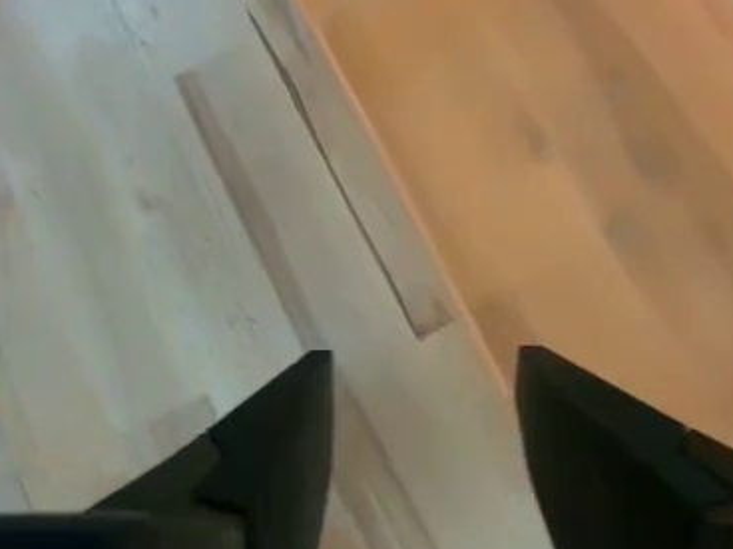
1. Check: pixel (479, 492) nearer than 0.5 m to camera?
Yes
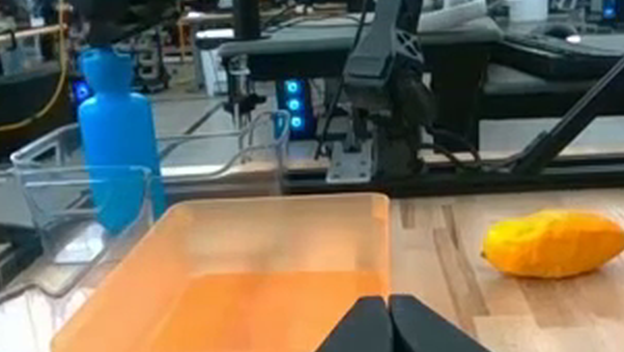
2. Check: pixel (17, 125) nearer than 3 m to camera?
No
